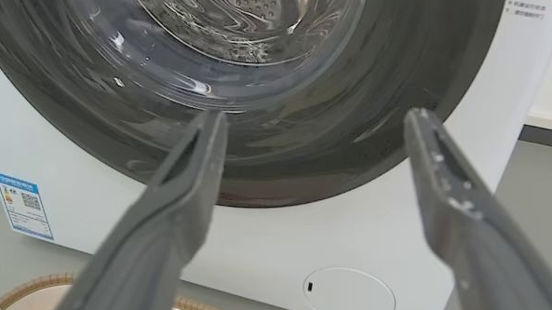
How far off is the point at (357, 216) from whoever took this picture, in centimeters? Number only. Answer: 50.9
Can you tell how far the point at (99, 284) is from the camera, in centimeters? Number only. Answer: 7.5
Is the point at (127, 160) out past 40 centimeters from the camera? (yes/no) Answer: yes
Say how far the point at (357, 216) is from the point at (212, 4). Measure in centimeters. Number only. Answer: 27.3
